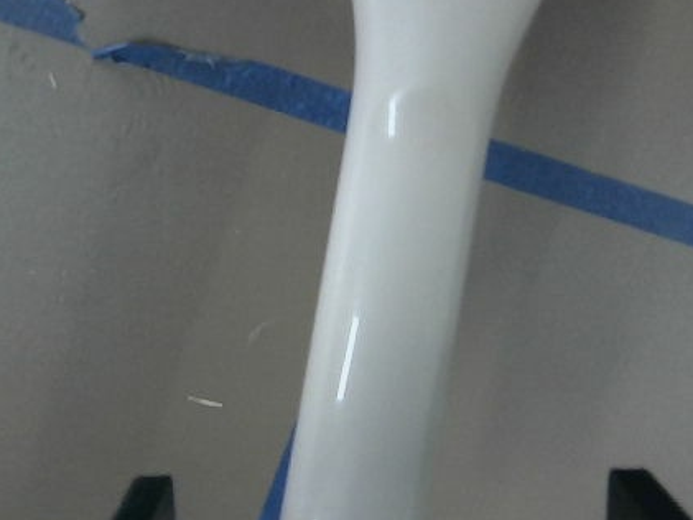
Let me know the depth of the spot at (x=157, y=458). 22.2 cm
Please report the distance between the lens and the spot at (x=675, y=484). 21.9 cm
Is it the spot at (x=512, y=254) or the spot at (x=394, y=346) that's farther from the camera? the spot at (x=512, y=254)
What's the depth to the spot at (x=33, y=195)? 18.9 cm
What distance is the spot at (x=71, y=303) from the camera at? 20.2 cm
How far does the spot at (x=93, y=73) lie from the point of view of this shot? 17.6 cm
